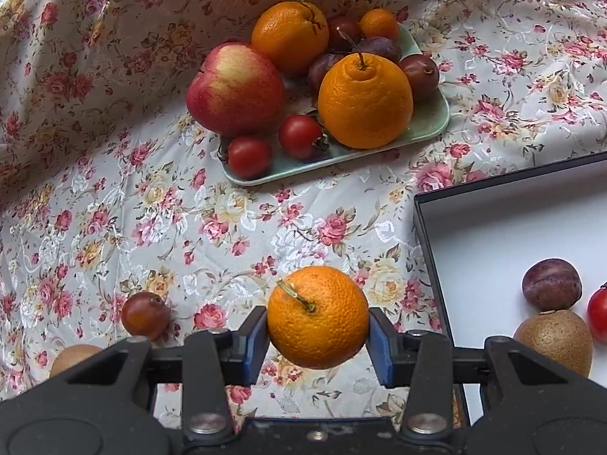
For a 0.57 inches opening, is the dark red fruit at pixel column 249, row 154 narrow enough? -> nope
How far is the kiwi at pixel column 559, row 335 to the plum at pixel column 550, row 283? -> 1.4 inches
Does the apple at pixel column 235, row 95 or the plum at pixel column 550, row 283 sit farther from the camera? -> the apple
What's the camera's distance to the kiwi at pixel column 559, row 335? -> 6.7 inches
